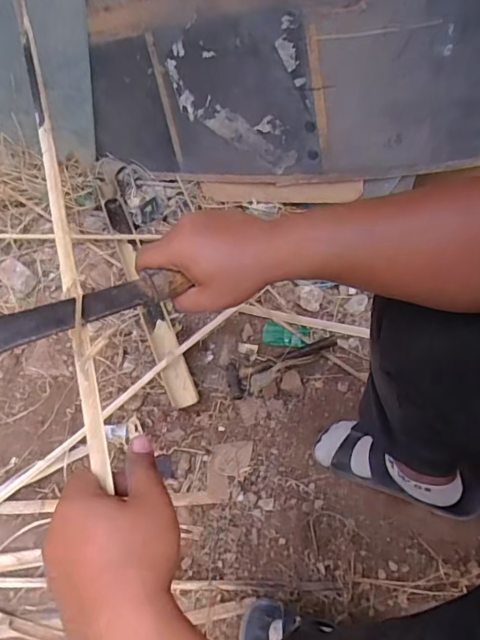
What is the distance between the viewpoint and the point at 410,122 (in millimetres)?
977

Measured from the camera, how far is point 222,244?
0.394m

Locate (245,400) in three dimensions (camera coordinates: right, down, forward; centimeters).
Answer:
(1.1, 15.5, 91.4)

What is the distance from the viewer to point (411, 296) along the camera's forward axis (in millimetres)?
403

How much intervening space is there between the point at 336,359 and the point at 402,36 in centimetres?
64.4

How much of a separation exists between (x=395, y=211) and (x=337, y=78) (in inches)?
27.09

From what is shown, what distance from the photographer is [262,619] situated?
25.66 inches

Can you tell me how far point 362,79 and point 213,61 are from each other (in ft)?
1.117

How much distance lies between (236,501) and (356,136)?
78.4cm

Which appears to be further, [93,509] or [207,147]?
[207,147]

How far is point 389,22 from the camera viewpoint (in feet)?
2.799

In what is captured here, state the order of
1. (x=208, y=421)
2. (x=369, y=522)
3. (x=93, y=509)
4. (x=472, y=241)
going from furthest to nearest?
(x=208, y=421) > (x=369, y=522) > (x=472, y=241) > (x=93, y=509)

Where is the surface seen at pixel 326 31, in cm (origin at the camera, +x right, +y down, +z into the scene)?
(16.9, -56.5, 88.4)

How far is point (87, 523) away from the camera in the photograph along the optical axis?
0.942ft

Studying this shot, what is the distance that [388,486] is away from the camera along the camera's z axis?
2.497 ft

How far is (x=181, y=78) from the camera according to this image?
109.7 cm

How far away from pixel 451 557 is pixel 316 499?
8.81 inches

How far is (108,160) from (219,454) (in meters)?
0.990

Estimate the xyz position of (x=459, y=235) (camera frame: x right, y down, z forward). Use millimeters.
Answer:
(179, -69, 375)

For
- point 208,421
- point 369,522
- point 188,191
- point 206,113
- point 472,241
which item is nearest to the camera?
point 472,241

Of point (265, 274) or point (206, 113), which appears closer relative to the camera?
point (265, 274)

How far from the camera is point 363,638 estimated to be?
13.87 inches

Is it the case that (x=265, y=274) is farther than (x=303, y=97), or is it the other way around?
(x=303, y=97)
